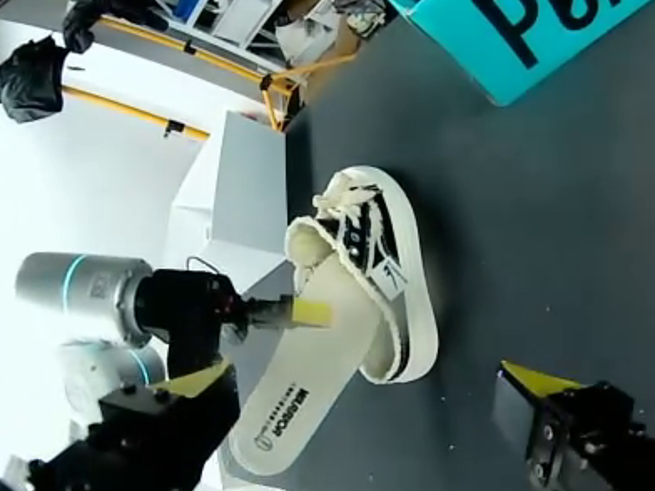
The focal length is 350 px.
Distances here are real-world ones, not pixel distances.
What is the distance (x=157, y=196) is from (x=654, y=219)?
206.8cm

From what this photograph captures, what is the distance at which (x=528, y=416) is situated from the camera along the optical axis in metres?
0.068

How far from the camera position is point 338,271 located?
1.134 ft

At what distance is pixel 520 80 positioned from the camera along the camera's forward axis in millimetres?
277

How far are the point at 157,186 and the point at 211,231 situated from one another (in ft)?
5.218

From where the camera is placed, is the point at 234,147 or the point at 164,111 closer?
the point at 234,147

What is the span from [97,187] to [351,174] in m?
1.785

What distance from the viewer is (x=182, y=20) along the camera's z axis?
6.214 feet

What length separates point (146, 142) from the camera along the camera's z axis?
186.7 cm

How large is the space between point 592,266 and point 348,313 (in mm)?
222

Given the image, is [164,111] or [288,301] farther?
[164,111]

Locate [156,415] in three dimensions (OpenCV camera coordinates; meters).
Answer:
(-0.042, 0.040, 0.070)

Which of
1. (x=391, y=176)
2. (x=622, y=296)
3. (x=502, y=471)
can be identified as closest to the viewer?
(x=622, y=296)

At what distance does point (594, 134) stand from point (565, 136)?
0.028 m

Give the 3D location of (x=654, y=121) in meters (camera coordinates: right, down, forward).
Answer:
(0.261, -0.105, 0.178)

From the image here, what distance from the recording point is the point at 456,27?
0.230 metres

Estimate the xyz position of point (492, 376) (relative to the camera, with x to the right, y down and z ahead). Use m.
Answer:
(0.139, 0.114, 0.265)

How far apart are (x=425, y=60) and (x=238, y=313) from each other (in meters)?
0.396

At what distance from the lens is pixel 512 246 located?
27.9 cm

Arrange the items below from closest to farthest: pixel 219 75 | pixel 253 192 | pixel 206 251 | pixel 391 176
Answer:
pixel 391 176
pixel 206 251
pixel 253 192
pixel 219 75

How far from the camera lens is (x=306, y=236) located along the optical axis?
0.359 metres

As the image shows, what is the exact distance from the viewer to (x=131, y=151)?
1.794 m

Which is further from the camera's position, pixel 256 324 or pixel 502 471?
pixel 256 324
